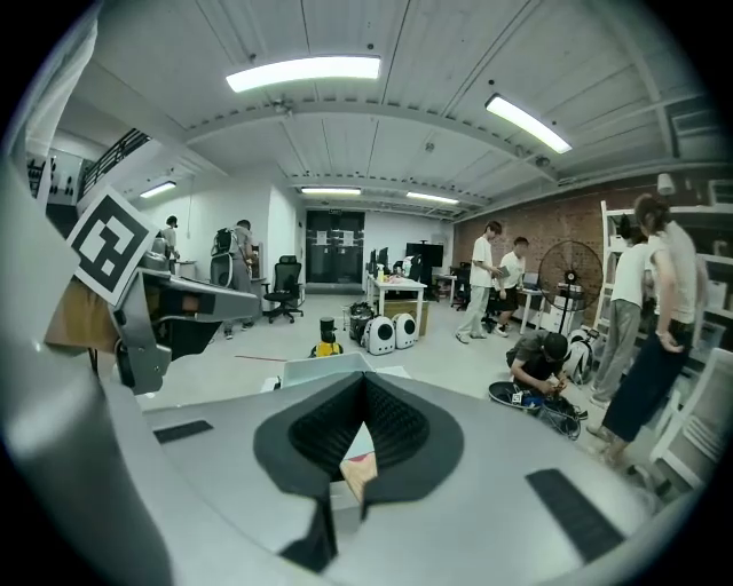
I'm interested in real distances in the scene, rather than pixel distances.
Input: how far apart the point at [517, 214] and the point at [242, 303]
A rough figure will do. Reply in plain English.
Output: About 443 centimeters apart.
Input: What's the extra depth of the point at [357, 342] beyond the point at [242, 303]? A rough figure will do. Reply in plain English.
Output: I'd say 193 centimeters.
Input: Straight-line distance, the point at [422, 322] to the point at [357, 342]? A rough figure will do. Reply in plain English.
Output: That's roughly 94 centimeters.
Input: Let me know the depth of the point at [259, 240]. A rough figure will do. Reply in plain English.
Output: 265 centimeters or so.
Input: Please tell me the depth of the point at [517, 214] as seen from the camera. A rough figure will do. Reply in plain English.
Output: It's about 275 centimeters away.
